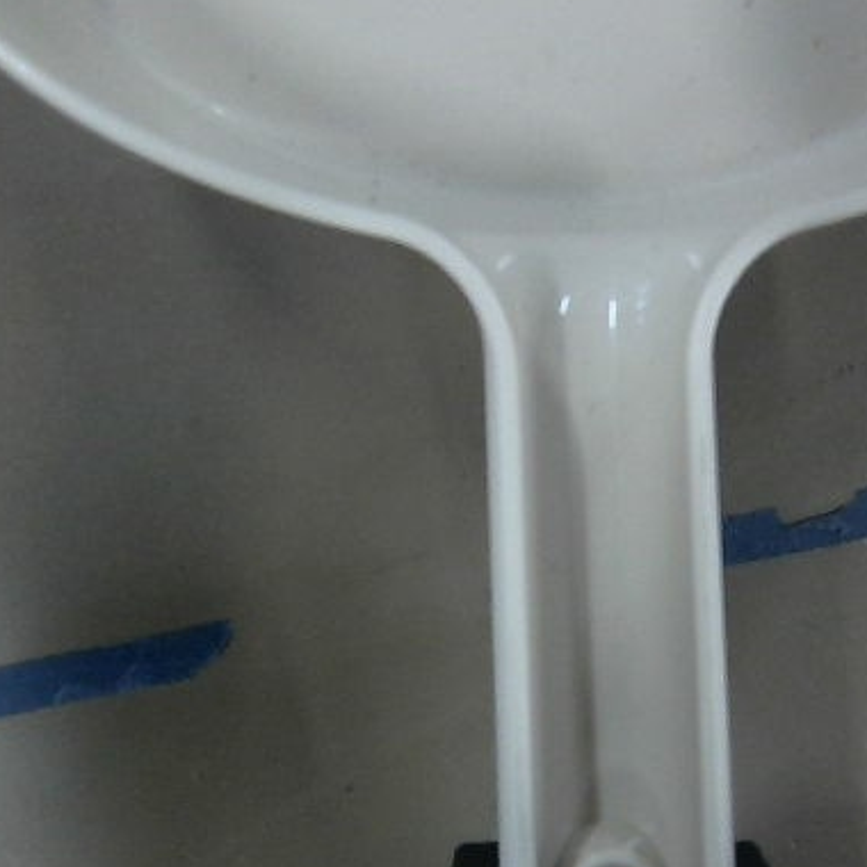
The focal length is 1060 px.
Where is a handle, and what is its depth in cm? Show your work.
Position in the image: (601, 329)
Edges: (497, 659), (723, 657)
Apparent size = √((723 - 497)² + (659 - 657)²) = 226 px
Real size ≈ 3.1 cm
Depth = focal length × real size / apparent size = 1060 × 3.1 / 226 = 14.5 cm
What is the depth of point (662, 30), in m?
0.190
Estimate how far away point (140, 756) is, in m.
0.212
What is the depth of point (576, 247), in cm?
15.8
